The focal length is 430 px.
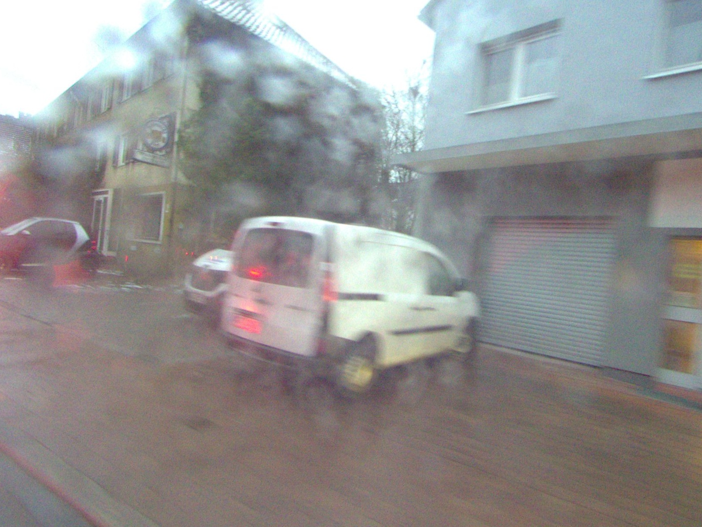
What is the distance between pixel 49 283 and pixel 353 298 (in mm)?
9522

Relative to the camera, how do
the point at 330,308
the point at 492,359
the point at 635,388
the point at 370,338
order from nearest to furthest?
the point at 330,308 < the point at 370,338 < the point at 635,388 < the point at 492,359

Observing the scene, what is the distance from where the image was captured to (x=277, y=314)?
14.4 ft

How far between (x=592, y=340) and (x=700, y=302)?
150cm

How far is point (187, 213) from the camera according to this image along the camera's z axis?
13587mm

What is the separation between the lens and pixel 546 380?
22.3 ft

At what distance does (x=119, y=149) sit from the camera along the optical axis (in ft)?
58.0

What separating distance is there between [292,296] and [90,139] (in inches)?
691

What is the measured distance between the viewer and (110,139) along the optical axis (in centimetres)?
1859

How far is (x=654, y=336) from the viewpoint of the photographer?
582 cm

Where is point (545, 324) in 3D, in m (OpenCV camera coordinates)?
(3.34, 1.02, 7.29)

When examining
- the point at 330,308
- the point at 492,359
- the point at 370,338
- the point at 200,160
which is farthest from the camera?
the point at 200,160

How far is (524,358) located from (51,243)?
12.0m

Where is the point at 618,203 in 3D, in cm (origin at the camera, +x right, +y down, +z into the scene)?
(397, -85, 628)

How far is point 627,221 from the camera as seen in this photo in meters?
6.17

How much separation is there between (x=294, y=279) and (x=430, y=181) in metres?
5.21

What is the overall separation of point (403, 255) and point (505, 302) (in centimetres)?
355

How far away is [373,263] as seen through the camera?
4568 mm

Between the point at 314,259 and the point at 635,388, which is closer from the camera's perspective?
the point at 314,259

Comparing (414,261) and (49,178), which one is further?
(49,178)

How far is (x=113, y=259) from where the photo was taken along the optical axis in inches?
661

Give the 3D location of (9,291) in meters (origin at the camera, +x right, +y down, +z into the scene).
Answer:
(-6.87, 0.55, 9.00)

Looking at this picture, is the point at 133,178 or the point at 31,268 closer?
the point at 31,268
